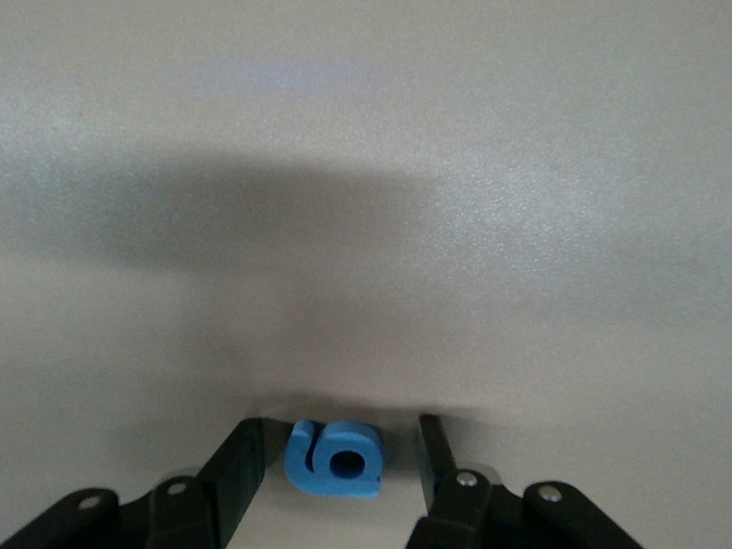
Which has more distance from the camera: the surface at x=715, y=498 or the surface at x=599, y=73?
the surface at x=715, y=498
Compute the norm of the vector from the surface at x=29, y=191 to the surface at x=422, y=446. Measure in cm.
14.8 cm
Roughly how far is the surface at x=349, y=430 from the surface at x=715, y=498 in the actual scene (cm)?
13.4 cm
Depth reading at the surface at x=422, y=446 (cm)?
14.2 cm
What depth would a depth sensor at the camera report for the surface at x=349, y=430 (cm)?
14.5 cm
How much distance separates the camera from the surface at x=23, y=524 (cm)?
15.4 cm
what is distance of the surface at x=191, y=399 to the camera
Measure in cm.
14.8 cm
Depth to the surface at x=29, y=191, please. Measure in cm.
13.7 cm
